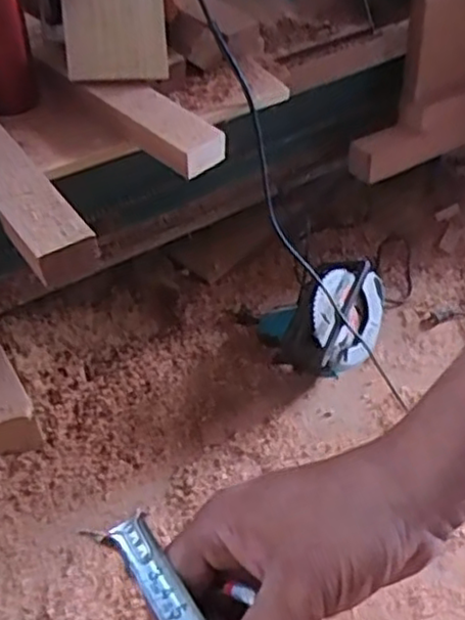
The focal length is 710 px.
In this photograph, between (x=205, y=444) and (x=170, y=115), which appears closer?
(x=170, y=115)

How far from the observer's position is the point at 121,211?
139.9 centimetres

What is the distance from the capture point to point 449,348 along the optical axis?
1.550 m

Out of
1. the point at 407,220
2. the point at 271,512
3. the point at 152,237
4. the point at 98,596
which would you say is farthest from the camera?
the point at 407,220

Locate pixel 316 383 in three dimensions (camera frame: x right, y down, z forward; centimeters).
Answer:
(17.4, 15.1, 146.1)

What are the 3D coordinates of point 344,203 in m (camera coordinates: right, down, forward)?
(0.305, -0.288, 1.935)

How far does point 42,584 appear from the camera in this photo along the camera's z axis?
3.760 ft

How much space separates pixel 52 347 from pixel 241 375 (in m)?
0.378

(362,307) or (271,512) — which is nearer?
(271,512)

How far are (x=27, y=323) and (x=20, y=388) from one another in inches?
5.73

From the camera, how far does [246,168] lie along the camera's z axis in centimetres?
165.5

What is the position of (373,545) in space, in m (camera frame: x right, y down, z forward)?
(0.054, 0.091, 0.268)

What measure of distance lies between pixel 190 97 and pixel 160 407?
0.574 m

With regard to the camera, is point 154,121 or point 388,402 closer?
point 154,121

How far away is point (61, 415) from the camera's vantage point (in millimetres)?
1301

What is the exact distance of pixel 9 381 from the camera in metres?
1.271

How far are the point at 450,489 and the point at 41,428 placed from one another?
1.084 meters

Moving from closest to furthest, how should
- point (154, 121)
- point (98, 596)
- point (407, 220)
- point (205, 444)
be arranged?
point (154, 121) < point (98, 596) < point (205, 444) < point (407, 220)

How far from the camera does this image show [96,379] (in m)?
1.379

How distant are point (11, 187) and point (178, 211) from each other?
2.258 ft

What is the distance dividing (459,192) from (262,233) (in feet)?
2.227

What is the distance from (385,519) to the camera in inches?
10.66

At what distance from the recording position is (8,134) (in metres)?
0.994
